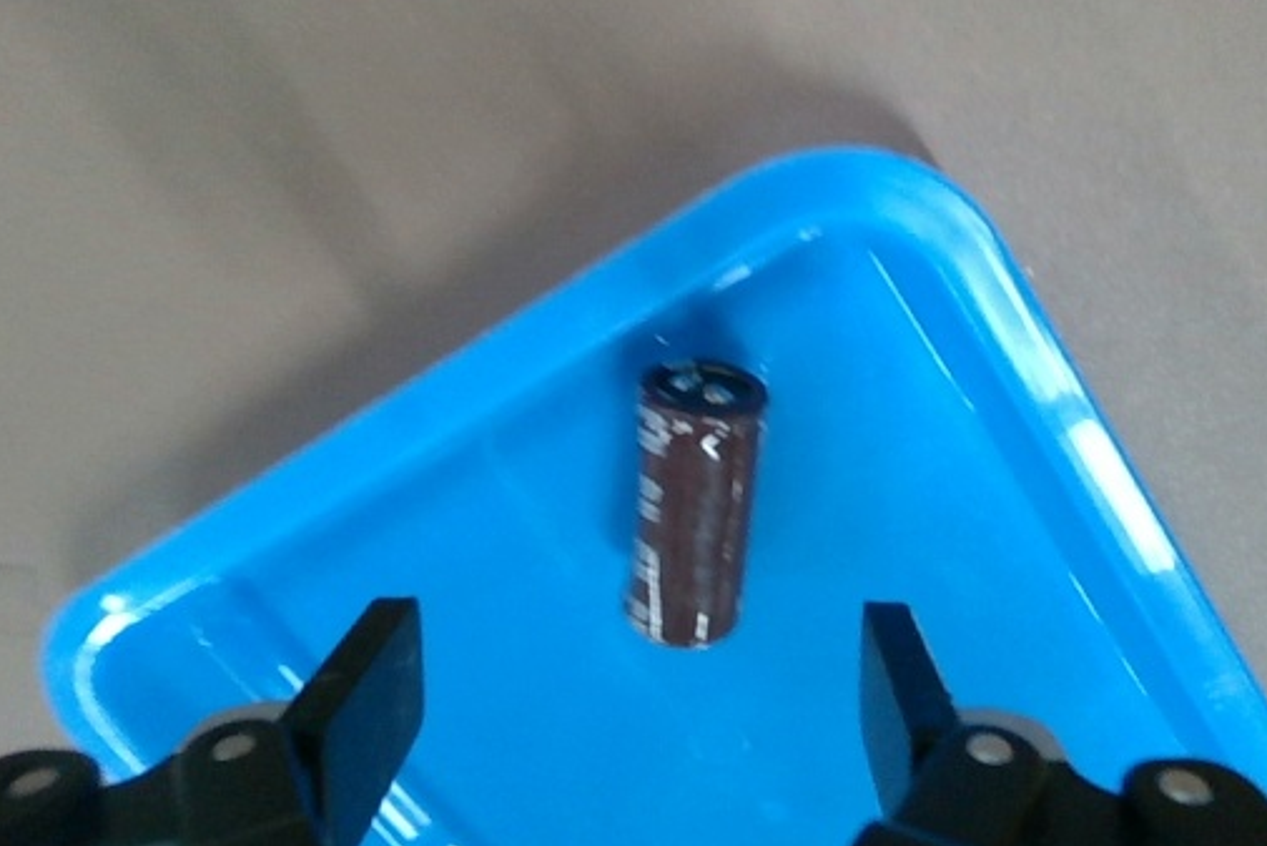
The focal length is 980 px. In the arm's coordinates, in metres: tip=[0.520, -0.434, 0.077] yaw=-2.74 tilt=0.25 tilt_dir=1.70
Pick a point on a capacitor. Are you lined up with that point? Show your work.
Capacitor: pixel (696, 503)
Where the gripper would land: (668, 512)
Gap right in the image ≈ 0.006 m
Gap up in the image ≈ 0.003 m
Image right, in the arm's axes = (cos(yaw), sin(yaw)) = (cos(-2.74), sin(-2.74)) = (-0.920, -0.391)
Image up, in the arm's axes = (-sin(yaw), cos(yaw)) = (0.391, -0.920)
Move = gap right × image right + gap up × image up = 0.006 × (-0.920, -0.391) + 0.003 × (0.391, -0.920) = (-0.004, -0.005) m
New position = tip + move = (0.520, -0.434) + (-0.004, -0.005) = (0.516, -0.439) m
Length of the move = √((-0.004)² + (-0.005)²) = 0.006 m
Lined up (within 0.02 m)? 0.006 < 0.02, so yes
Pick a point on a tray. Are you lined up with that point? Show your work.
Tray: pixel (1070, 445)
Where the gripper would land: (668, 512)
Gap right in the image ≈ 0.083 m
Gap up in the image ≈ 0.019 m
Image right, in the arm's axes = (cos(yaw), sin(yaw)) = (cos(-2.74), sin(-2.74)) = (-0.920, -0.391)
Image up, in the arm's axes = (-sin(yaw), cos(yaw)) = (0.391, -0.920)
Move = gap right × image right + gap up × image up = 0.083 × (-0.920, -0.391) + 0.019 × (0.391, -0.920) = (-0.069, -0.050) m
New position = tip + move = (0.520, -0.434) + (-0.069, -0.050) = (0.451, -0.484) m
Length of the move = √((-0.069)² + (-0.050)²) = 0.085 m
Lined up (within 0.02 m)? 0.085 ≥ 0.02, so no
